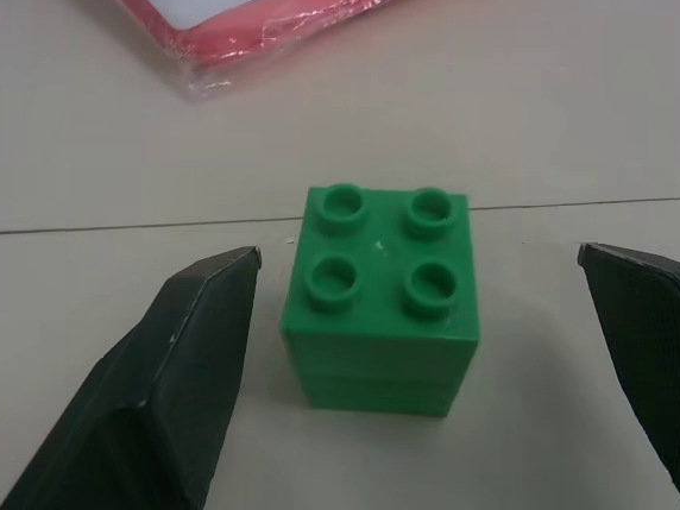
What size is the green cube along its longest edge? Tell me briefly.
It comes to about 4.6 cm.
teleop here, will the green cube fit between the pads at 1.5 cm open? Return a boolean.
false
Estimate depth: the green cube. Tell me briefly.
The depth is 7.9 cm.
